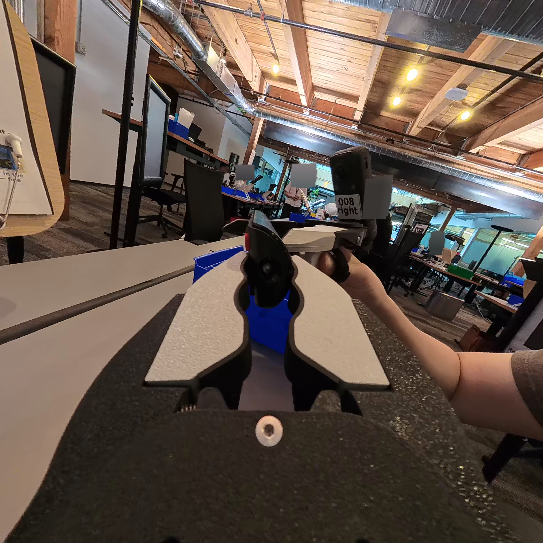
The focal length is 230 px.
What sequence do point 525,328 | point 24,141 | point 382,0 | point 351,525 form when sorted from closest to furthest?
point 351,525
point 24,141
point 525,328
point 382,0

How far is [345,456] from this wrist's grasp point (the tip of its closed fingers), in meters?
0.109

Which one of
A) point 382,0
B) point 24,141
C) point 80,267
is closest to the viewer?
point 24,141

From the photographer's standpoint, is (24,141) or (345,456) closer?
(345,456)

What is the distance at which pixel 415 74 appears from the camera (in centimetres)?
345.2

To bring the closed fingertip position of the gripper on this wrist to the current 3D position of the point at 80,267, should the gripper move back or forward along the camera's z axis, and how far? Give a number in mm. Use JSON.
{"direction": "forward", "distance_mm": 291}

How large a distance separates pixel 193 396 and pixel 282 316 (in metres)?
0.304

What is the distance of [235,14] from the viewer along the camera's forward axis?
3.709 meters

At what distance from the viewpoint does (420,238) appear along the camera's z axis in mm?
2004

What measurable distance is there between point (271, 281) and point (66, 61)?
95.1cm

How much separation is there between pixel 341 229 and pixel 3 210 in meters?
0.323

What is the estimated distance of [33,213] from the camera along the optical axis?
0.784 ft

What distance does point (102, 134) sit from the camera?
4.242 m

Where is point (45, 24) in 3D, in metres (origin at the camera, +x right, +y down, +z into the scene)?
(-1.837, -2.007, 1.849)

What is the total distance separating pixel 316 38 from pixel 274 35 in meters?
0.764

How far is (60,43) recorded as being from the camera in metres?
1.908

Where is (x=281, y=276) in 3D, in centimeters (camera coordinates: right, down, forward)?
(0.5, 0.2, 11.3)

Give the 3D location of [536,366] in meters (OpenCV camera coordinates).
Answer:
(0.318, 0.114, 0.274)

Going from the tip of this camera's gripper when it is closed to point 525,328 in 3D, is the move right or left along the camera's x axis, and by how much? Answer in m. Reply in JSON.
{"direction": "right", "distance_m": 0.668}

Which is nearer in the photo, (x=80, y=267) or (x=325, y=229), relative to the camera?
(x=325, y=229)

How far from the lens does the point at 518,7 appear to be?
5.033ft

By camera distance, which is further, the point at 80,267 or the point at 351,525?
the point at 80,267

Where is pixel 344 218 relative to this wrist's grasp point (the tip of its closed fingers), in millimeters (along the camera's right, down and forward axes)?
(96, -61, 150)

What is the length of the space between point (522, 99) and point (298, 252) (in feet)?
18.253

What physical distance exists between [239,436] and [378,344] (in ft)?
0.166

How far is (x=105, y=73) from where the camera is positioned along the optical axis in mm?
3967

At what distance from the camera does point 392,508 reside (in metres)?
0.040
